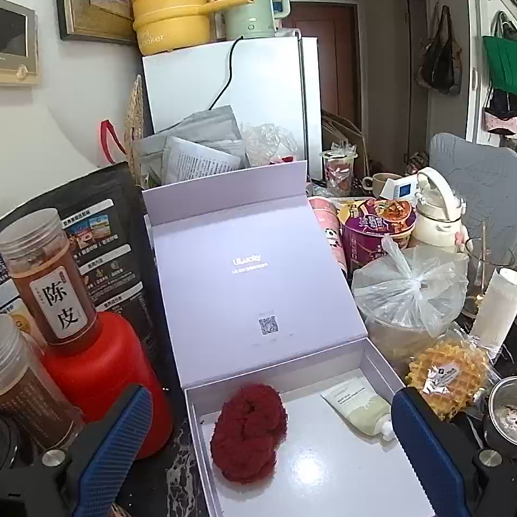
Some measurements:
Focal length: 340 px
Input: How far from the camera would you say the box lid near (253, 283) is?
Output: About 401 mm.
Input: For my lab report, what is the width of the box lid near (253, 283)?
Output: About 219 mm.
